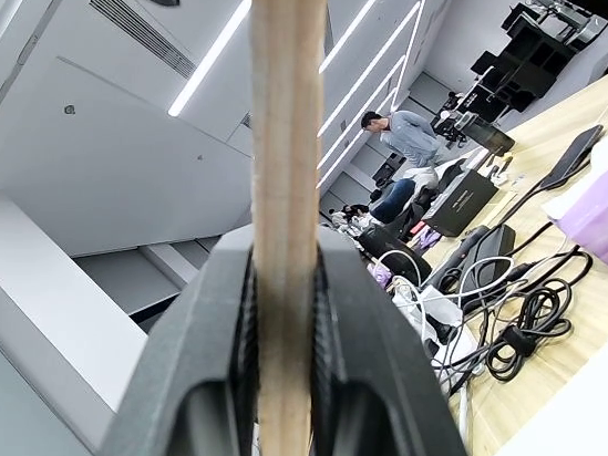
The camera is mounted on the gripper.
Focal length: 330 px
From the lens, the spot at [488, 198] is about 101.1 centimeters away.
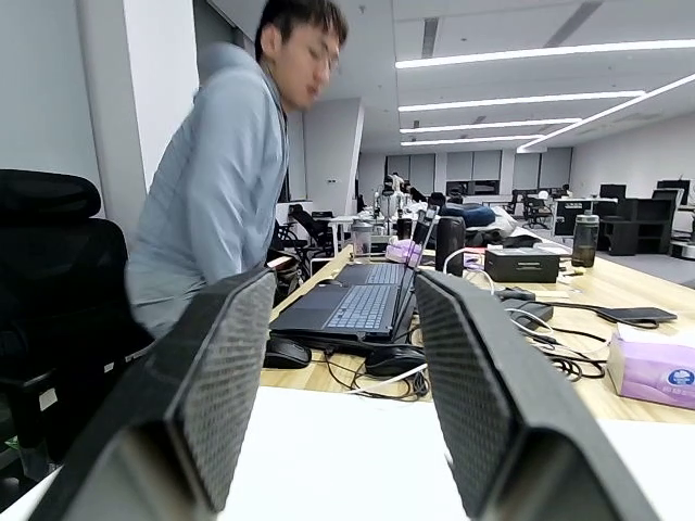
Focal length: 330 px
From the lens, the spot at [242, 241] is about 75.9 centimeters away.
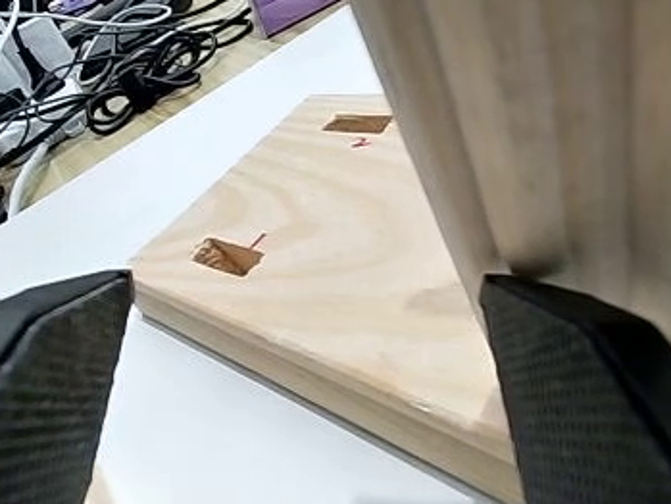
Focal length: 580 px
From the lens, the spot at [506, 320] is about 8.8 centimeters away.
